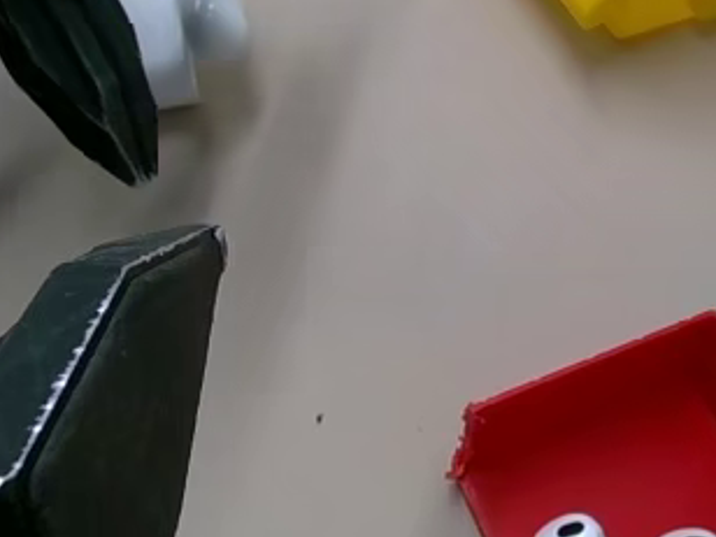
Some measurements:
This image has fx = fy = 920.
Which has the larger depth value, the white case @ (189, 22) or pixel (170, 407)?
white case @ (189, 22)

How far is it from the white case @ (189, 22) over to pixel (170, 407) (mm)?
247

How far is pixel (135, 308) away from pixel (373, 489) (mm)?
165

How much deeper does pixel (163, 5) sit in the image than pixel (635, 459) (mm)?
80

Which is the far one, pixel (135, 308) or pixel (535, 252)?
pixel (535, 252)

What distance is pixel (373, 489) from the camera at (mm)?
232

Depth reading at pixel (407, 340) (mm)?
256

